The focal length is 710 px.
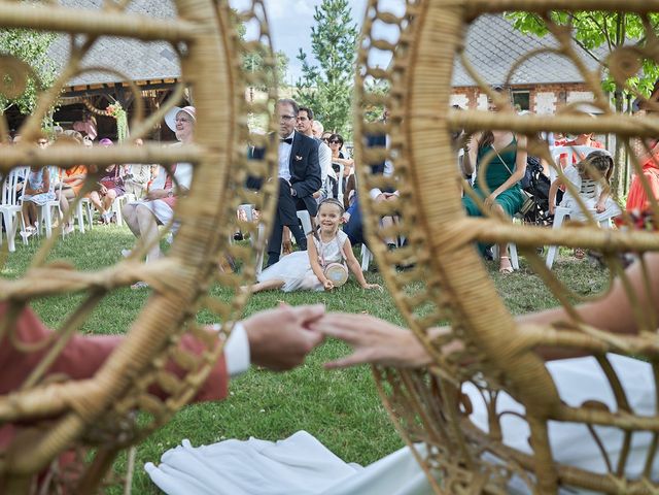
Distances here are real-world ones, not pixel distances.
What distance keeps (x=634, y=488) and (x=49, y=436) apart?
2.95 feet

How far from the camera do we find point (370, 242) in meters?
1.09

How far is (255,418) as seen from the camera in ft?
9.86

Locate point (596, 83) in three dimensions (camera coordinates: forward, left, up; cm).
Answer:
(104, -39, 24)

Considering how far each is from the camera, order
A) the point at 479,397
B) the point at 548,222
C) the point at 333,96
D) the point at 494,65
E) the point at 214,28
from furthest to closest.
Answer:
the point at 333,96 > the point at 494,65 > the point at 548,222 > the point at 479,397 > the point at 214,28

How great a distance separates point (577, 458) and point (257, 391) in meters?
2.17

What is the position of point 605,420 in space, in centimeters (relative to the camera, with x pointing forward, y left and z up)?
(108, -42, -26)

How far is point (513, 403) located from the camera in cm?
156

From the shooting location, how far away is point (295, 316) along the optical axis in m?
1.35

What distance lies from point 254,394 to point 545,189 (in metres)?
5.51

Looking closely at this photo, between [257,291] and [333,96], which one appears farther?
[333,96]

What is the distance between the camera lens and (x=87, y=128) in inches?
358

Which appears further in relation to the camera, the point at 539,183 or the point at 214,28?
the point at 539,183

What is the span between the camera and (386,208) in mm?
1115

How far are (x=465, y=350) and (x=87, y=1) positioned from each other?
65.1ft

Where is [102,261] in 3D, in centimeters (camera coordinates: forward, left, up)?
(712, 229, -14)

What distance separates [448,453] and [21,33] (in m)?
8.80

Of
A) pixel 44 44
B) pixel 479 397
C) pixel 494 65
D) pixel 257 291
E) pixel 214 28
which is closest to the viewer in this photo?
pixel 214 28

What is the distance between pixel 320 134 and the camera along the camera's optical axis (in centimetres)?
1014

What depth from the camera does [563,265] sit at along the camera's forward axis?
6590 millimetres

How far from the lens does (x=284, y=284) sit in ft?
19.2

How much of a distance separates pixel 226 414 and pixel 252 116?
6.82ft

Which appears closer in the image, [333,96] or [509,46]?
[509,46]
